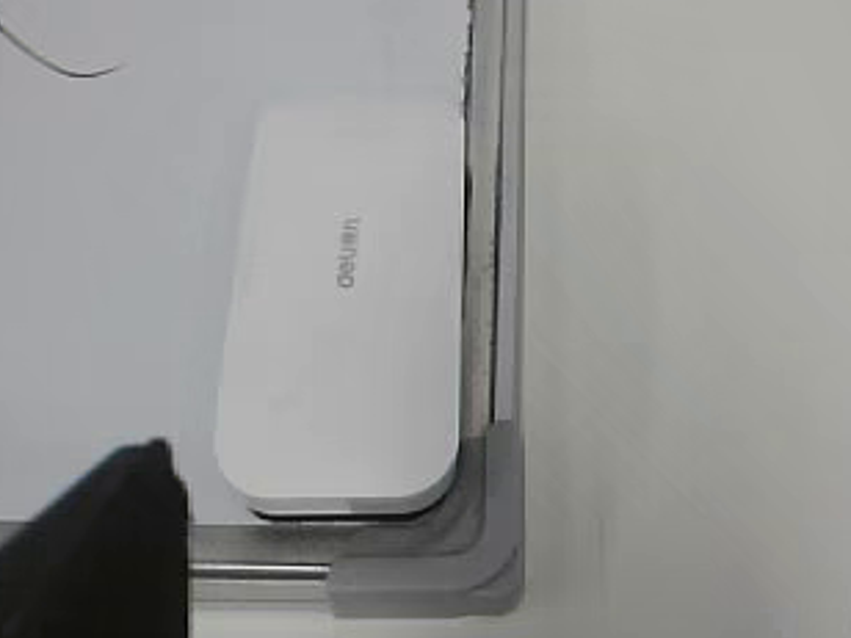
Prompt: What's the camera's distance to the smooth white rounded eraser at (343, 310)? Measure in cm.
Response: 39.3 cm

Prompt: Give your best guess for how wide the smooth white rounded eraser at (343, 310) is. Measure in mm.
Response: 66 mm

